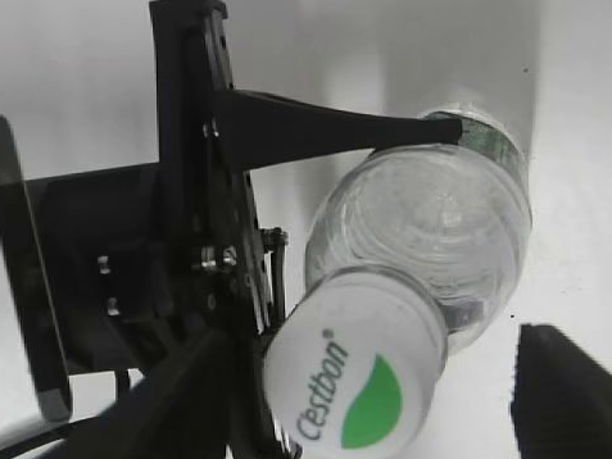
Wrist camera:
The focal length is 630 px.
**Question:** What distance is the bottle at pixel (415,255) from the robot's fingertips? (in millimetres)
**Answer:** 42 mm.

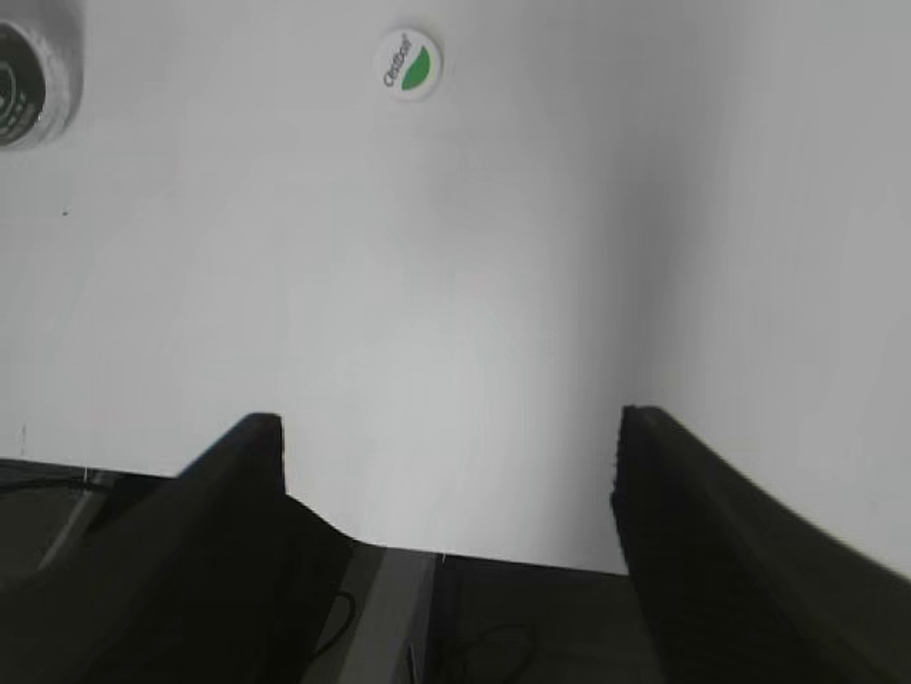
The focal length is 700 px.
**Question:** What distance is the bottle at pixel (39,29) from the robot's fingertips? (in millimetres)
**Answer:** 313 mm.

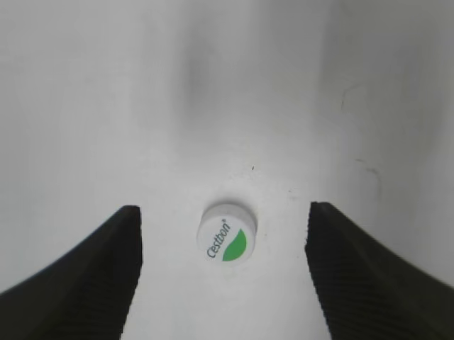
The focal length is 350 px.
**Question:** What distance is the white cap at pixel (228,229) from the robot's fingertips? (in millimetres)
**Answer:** 65 mm.

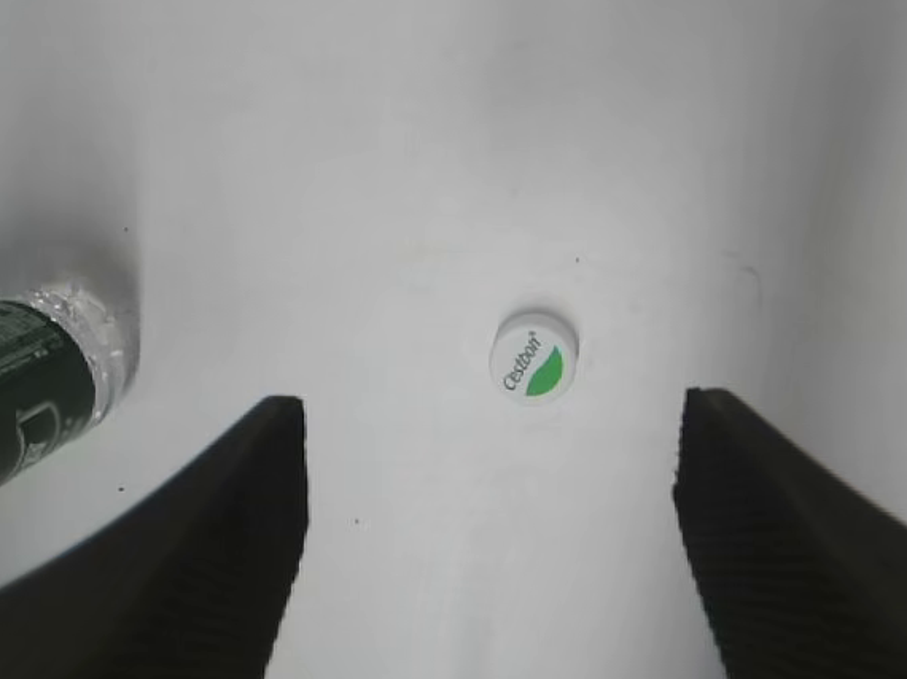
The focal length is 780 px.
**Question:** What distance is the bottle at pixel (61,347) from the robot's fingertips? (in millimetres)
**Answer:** 217 mm.

